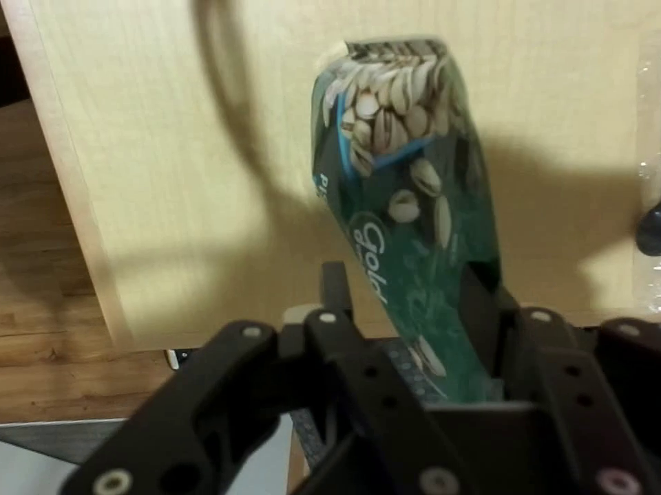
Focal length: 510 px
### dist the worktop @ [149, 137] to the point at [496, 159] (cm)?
~23.2 centimetres

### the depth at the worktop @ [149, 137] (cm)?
It's about 33.5 centimetres away.

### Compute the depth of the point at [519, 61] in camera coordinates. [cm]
Maybe 31.1 centimetres.

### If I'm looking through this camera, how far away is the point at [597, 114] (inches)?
I'd say 12.8 inches.

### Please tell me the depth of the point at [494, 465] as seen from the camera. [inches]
That's 3.3 inches.

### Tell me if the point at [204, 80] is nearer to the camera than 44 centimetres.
Yes

